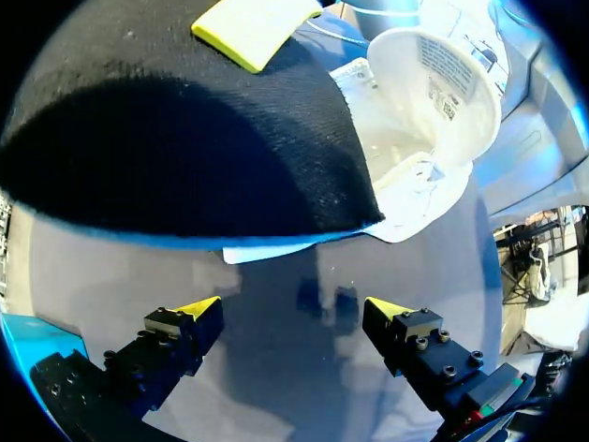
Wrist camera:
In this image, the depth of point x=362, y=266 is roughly 17.1 centimeters.
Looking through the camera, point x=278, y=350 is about 14.4 centimeters away.
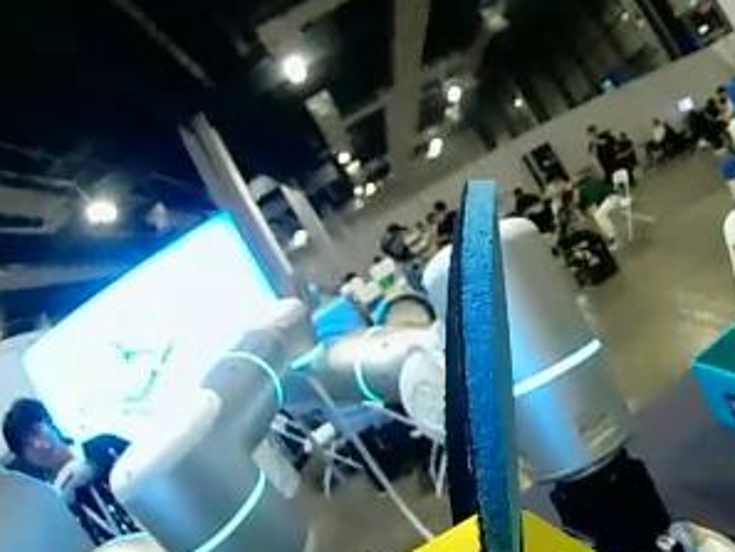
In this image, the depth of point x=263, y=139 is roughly 684.4 centimeters.
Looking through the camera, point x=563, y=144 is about 658.4 centimeters away.
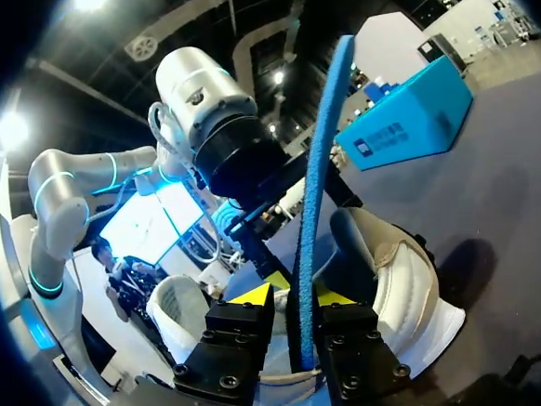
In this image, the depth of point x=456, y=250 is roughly 11.8 centimeters.
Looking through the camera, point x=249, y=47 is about 446.6 centimeters away.
